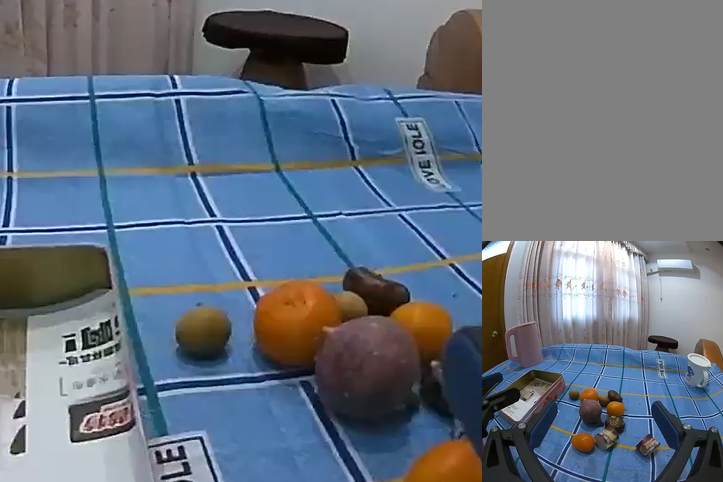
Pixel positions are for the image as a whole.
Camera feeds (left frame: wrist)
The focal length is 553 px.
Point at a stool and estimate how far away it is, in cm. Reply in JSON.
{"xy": [276, 41], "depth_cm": 210.8}
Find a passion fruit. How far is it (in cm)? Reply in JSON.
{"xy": [368, 367], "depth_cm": 22.9}
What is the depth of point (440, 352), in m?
0.272
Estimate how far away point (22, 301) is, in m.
0.299
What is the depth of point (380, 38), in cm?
251.4
